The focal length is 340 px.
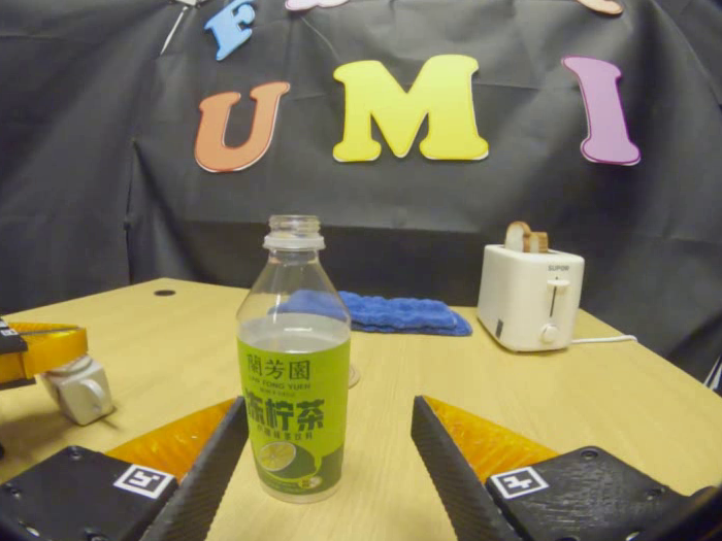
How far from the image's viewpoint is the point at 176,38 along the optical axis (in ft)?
3.088

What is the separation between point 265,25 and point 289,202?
778 millimetres

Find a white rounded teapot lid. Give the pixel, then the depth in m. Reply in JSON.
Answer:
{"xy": [79, 389], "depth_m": 0.188}

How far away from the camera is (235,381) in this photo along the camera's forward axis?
342 millimetres

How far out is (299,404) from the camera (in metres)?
0.144

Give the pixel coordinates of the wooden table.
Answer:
(600, 404)

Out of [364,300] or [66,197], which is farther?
[66,197]

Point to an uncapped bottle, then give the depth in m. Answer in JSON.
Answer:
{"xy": [294, 383], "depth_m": 0.142}

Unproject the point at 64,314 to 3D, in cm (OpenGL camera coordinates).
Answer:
(-59.9, -11.4, -46.4)

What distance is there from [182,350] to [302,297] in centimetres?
36.3

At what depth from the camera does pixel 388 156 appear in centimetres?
68.4

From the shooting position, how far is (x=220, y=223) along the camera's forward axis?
85.1 centimetres

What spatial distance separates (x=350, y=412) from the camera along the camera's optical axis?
29.7 cm

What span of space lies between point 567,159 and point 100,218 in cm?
136.2

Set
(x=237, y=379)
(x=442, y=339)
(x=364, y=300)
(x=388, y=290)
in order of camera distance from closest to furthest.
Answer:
(x=237, y=379) → (x=442, y=339) → (x=364, y=300) → (x=388, y=290)

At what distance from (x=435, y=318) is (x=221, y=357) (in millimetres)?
342

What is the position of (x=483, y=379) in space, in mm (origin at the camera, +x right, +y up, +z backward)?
(150, -150, -362)

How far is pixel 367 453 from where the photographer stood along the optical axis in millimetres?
231

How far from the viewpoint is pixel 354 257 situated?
2.391 ft

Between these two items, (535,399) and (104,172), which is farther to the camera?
(104,172)
